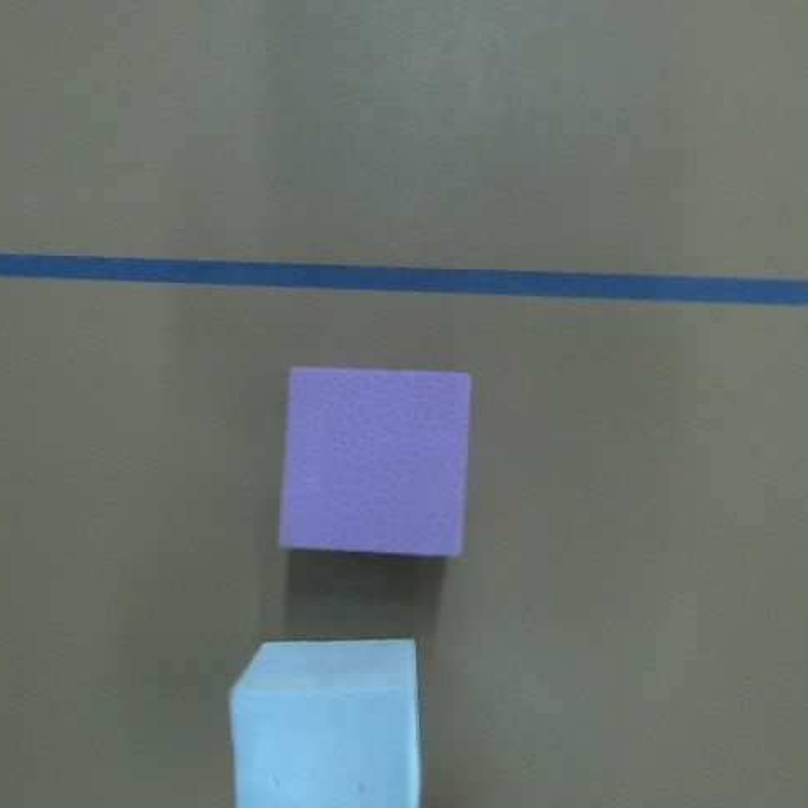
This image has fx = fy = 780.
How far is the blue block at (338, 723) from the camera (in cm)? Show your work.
Physical span ≈ 6.2 cm
Opposite edges: (231, 723), (418, 723)
Span in the image = 418 - 231 = 187 px
Depth = focal length * physical span / span in the image = 780 * 6.2 / 187 = 25.9 cm
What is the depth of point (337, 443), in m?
0.259
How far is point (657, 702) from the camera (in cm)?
30.7
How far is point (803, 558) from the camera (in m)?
0.304
